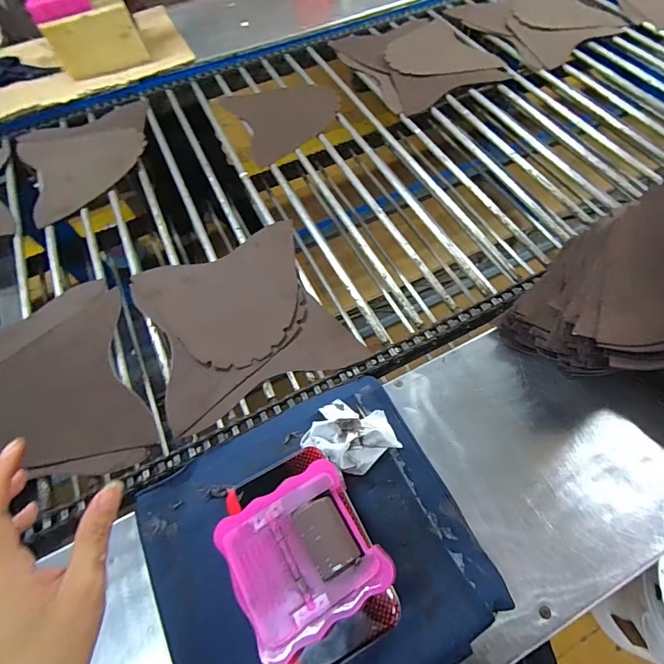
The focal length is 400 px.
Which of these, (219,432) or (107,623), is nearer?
(107,623)

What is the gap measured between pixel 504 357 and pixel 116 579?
1.652 ft

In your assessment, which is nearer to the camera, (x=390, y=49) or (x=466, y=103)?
(x=466, y=103)

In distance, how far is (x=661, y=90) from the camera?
76.7 cm

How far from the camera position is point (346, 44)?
37.59 inches

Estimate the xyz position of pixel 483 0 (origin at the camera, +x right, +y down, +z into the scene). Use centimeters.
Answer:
(39.5, -85.7, 102.0)

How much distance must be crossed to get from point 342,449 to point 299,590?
0.153 m

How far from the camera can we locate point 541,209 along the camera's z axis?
0.648 m

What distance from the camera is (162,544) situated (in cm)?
42.9

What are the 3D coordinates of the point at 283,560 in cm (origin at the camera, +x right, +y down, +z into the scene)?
(-3.6, 17.2, 30.2)

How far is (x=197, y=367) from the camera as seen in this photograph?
0.554 m

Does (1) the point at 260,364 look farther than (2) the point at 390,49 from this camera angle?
No

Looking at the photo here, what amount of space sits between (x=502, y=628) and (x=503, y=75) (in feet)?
3.212

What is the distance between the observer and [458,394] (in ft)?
1.609

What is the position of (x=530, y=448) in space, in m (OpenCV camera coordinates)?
(0.231, 0.136, 0.447)

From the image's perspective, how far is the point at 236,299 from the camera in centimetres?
63.6

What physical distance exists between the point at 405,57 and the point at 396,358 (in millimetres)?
733

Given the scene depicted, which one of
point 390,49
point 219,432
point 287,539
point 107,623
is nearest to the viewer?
point 287,539

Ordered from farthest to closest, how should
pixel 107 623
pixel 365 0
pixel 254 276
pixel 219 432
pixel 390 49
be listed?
pixel 365 0, pixel 390 49, pixel 254 276, pixel 219 432, pixel 107 623

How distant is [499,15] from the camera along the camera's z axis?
0.963m

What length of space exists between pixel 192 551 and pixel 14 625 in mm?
210

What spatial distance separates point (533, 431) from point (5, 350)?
2.449 feet

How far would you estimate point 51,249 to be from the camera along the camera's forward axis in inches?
27.77
